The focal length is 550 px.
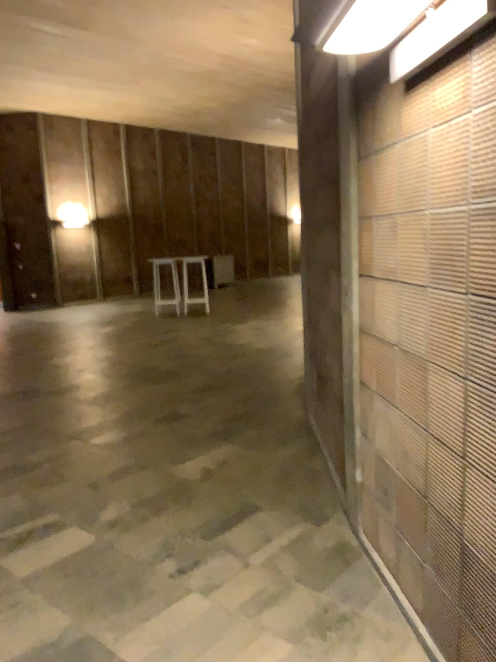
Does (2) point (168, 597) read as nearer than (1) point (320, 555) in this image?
Yes

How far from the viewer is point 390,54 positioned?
6.06ft

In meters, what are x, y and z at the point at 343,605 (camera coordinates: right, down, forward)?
(0.39, 1.14, 2.28)

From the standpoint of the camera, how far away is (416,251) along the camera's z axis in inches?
75.1

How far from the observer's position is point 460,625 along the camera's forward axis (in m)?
1.76

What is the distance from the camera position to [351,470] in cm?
285

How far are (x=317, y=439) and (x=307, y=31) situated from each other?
2.93 meters

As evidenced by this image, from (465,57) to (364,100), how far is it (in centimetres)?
83

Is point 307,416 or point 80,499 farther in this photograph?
point 307,416

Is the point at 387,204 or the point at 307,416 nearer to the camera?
the point at 387,204

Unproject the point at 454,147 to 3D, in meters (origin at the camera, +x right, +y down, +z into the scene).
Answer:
(0.60, -0.53, 1.60)

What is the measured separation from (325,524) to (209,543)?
0.62 m

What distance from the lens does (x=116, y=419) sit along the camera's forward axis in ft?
15.7

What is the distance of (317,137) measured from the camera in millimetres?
3682

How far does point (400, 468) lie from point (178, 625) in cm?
108

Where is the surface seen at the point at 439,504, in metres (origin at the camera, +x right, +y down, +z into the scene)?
(0.64, 0.59, 1.85)

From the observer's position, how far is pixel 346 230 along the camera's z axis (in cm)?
262

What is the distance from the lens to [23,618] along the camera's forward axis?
230 cm

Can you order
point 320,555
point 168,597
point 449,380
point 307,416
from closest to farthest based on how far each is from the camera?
point 449,380
point 168,597
point 320,555
point 307,416

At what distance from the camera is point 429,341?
1.86 meters

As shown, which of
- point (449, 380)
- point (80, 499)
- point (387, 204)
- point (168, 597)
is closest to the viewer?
point (449, 380)

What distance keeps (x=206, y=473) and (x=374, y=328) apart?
1.78 m

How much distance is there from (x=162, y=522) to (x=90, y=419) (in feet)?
6.65
